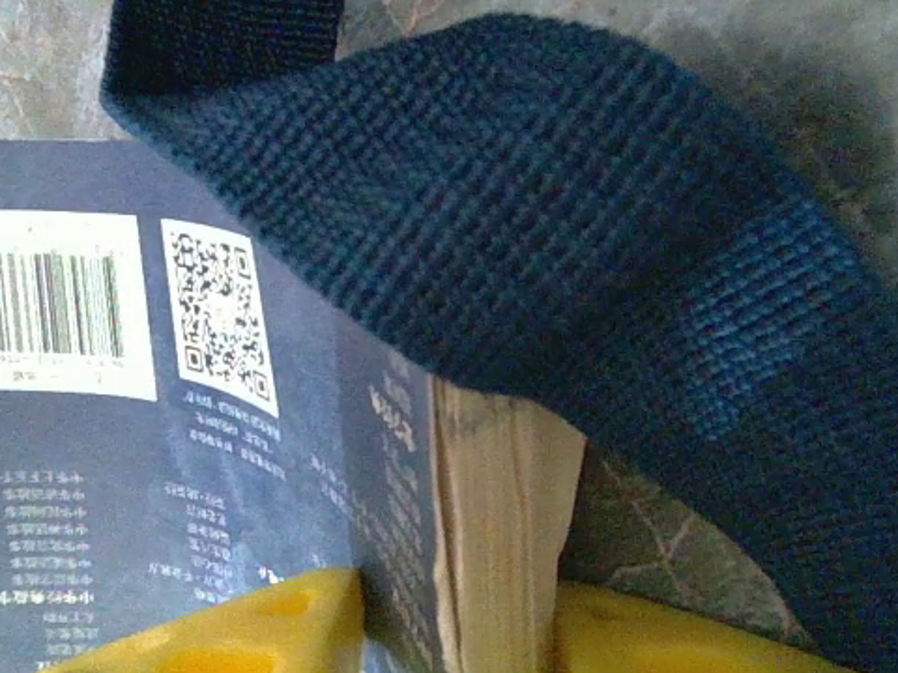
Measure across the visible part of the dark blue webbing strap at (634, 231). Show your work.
True span ≈ 3.0 cm
Edges: (518, 396), (726, 103)
Span in pixels = √((726 - 518)² + (396 - 103)²) = 359 px
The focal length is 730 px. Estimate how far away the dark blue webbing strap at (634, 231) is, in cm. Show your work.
Depth = focal length · true span / span in pixels = 730 · 3.0 / 359 = 6.1 cm
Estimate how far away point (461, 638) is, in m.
0.07
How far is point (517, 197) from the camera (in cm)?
6.0
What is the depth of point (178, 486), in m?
0.12
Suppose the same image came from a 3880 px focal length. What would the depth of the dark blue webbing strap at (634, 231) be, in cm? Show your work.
Depth = focal length · true span / span in pixels = 3880 · 3.0 / 359 = 32.4 cm
